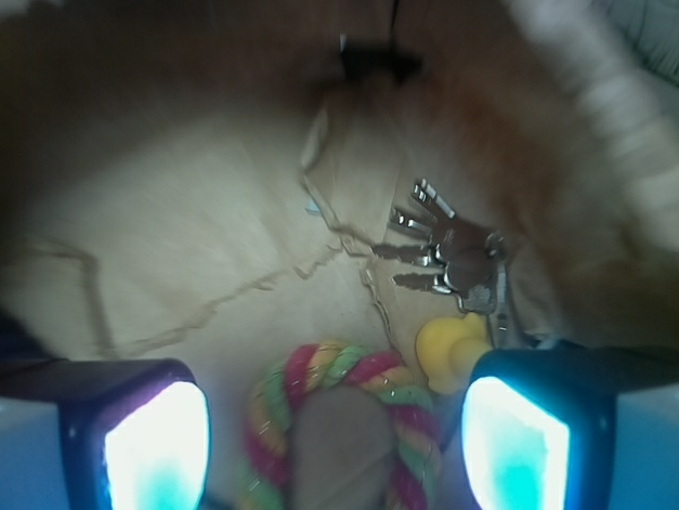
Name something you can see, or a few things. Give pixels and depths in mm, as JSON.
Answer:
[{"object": "yellow rubber duck", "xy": [451, 352], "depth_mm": 147}, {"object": "silver keys", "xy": [449, 259], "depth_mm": 170}]

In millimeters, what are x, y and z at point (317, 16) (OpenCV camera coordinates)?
(-7, -75, 110)

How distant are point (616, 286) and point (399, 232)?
87mm

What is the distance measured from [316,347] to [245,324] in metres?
0.03

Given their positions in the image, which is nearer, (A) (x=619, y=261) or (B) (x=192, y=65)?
(A) (x=619, y=261)

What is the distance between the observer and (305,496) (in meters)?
0.14

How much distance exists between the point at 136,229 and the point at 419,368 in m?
0.14

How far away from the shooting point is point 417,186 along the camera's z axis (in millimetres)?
174

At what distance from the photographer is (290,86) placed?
0.551 ft

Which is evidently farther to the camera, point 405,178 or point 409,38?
point 405,178

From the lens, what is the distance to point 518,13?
0.232 feet

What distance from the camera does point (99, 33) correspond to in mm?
110

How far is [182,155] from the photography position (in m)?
0.15

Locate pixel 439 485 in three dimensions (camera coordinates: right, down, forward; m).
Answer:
(0.042, 0.097, 0.146)

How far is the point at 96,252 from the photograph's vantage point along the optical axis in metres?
0.14

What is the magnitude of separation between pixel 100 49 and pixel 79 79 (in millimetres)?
14

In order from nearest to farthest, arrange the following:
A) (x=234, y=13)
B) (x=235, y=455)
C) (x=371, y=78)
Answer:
(x=234, y=13) → (x=235, y=455) → (x=371, y=78)

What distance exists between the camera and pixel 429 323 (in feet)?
0.52
